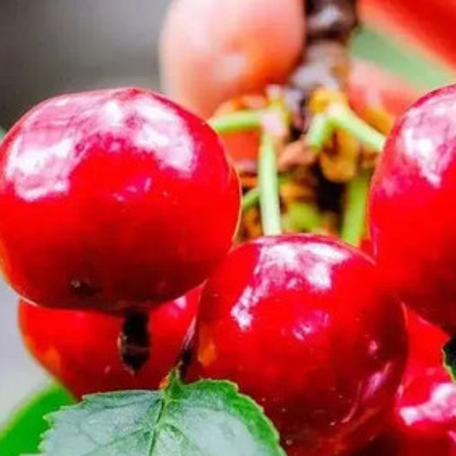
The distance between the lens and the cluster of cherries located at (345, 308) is 15 centimetres.
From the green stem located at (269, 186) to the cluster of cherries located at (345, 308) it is 3 centimetres.
